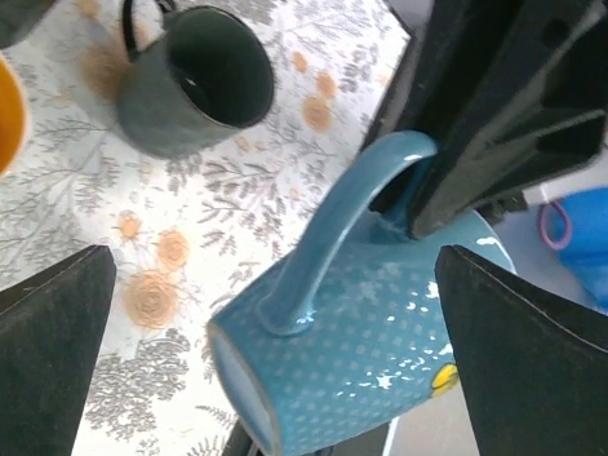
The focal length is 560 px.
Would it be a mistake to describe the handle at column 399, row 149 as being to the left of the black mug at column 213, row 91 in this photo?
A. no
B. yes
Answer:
B.
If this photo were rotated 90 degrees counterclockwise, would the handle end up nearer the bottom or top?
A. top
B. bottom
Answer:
A.
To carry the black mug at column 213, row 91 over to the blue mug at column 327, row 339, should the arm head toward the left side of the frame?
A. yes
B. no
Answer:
B.
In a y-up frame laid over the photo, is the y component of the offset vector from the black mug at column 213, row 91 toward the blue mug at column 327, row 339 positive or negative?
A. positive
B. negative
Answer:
B.
